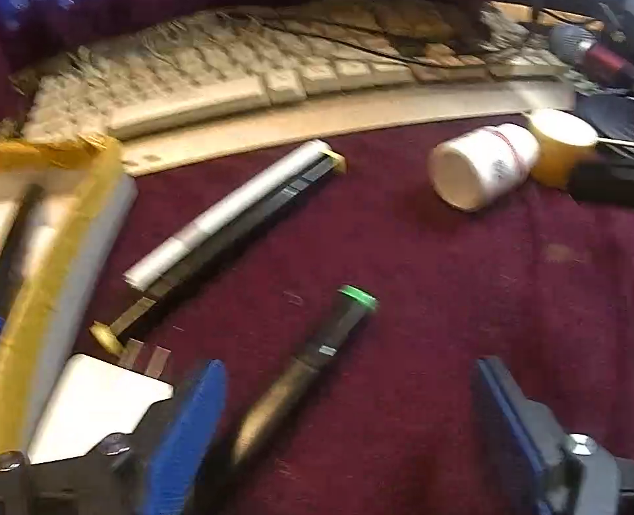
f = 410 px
- straight-line distance the maroon cloth at (573, 312) to the green-tipped marker at (306, 371) (cm): 11.6
- the maroon cloth at (573, 312) distance from lens (cm): 14.8
- farther from camera (point (114, 79) vs the green-tipped marker at (306, 371)): point (114, 79)
- z offset point (207, 372) from point (156, 497) (cm): 3.5
